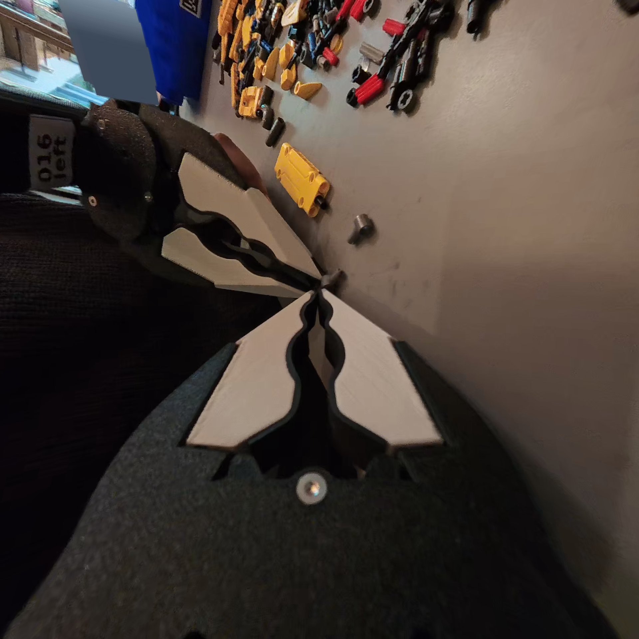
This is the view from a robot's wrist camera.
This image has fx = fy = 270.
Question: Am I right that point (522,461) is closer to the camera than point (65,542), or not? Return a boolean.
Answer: true

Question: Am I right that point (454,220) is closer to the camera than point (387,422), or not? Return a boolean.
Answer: false

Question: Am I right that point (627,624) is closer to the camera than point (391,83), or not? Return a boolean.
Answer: true

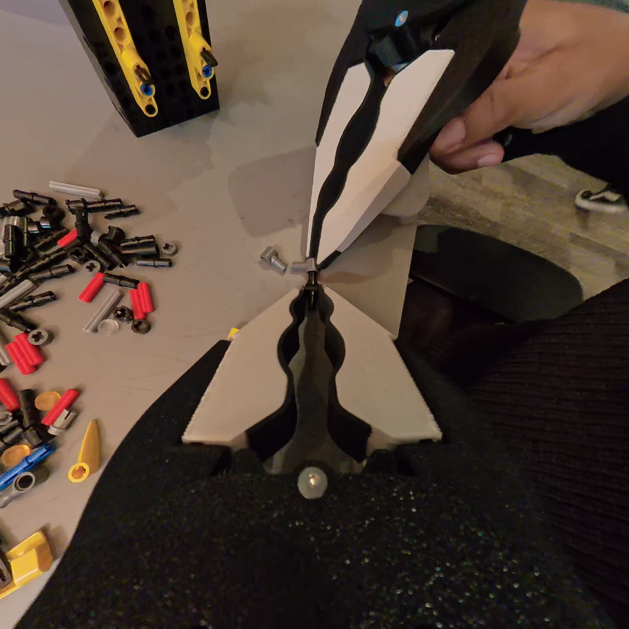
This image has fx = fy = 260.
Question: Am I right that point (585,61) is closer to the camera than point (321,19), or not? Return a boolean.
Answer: true

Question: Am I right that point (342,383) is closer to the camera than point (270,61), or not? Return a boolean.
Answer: true

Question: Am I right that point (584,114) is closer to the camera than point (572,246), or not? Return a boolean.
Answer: true

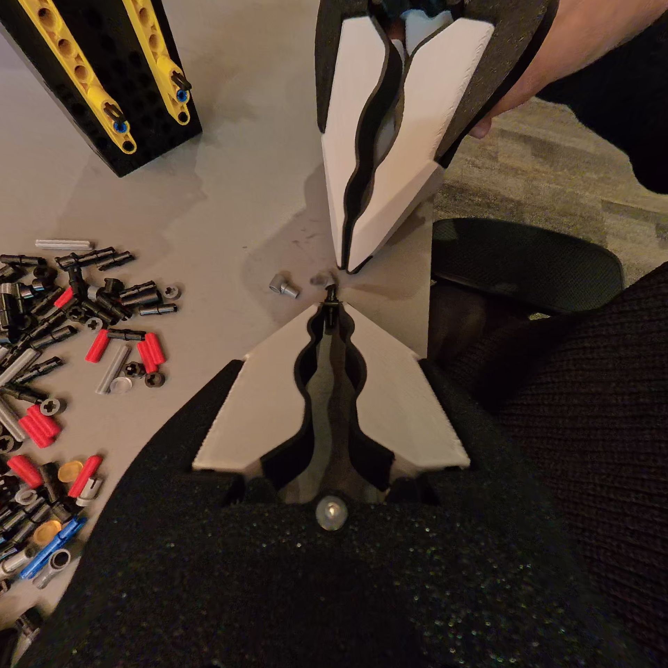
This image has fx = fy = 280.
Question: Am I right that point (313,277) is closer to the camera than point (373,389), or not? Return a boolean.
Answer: false

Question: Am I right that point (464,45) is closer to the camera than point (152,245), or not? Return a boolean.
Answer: true

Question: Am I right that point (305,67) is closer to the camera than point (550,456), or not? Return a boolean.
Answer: false

